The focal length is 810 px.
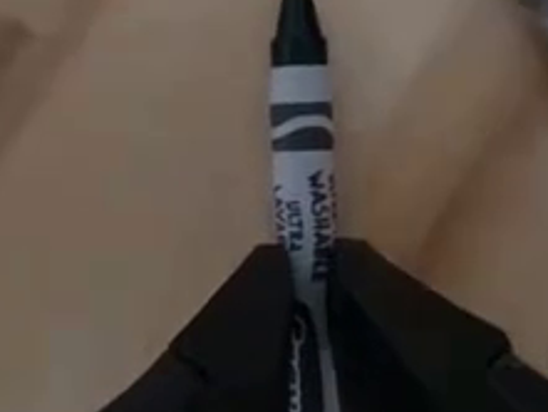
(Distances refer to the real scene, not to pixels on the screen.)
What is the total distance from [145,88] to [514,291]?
54mm

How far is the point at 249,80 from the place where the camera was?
9.9 centimetres

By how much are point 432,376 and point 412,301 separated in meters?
0.017

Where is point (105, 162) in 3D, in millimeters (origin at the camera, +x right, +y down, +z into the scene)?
(-21, -6, 100)

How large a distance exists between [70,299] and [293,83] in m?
0.039

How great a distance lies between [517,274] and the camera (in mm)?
104

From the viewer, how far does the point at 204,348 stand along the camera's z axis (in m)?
0.074

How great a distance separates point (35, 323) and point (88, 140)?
25 millimetres

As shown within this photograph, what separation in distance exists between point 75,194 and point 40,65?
1.7 cm

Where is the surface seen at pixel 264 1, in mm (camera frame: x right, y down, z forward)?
(-1, -25, 97)

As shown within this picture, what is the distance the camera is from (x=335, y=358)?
0.103m

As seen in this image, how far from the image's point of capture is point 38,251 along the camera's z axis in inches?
3.99

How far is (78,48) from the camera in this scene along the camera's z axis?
0.098m

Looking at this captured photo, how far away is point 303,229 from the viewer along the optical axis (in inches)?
3.84

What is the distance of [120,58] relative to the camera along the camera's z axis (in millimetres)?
98

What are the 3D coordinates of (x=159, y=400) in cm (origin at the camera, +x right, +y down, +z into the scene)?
(-0.9, 1.5, 6.5)

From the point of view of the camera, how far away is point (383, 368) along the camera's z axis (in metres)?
0.082
